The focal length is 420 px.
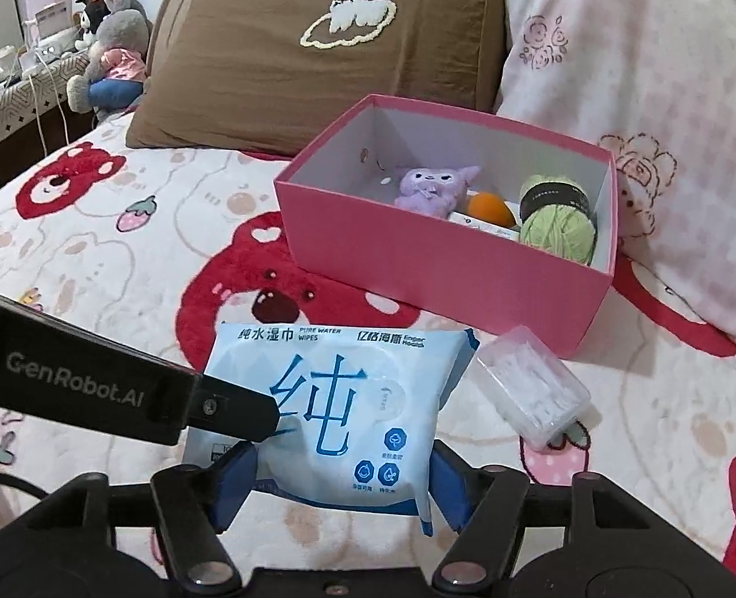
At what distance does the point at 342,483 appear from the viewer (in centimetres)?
12.4

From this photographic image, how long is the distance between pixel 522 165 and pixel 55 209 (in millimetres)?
694

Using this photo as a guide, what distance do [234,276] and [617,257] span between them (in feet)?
1.386

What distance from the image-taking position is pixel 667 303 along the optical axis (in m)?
0.381

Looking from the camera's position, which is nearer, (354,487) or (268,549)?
(354,487)

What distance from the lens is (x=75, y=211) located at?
556 mm

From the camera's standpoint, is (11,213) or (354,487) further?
(11,213)

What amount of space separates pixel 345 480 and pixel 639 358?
337 mm

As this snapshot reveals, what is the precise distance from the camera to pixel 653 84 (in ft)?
1.100

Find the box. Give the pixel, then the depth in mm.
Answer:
[441,277], 351 mm

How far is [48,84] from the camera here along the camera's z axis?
92.6 centimetres

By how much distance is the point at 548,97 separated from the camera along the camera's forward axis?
0.411m

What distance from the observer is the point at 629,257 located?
428 millimetres

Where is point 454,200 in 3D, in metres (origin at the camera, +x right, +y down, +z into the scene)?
(0.093, -0.107, 0.447)

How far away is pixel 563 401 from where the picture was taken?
0.966 ft

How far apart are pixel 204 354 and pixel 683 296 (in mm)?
496

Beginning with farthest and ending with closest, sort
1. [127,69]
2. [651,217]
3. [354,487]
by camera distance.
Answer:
[127,69], [651,217], [354,487]

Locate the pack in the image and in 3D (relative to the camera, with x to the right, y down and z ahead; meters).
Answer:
(338,409), at (-0.010, 0.036, 0.137)

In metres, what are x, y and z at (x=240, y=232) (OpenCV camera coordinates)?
(-0.148, -0.080, 0.485)

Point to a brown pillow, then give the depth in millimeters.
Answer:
[326,53], 516 millimeters

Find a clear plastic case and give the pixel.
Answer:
(531, 395)
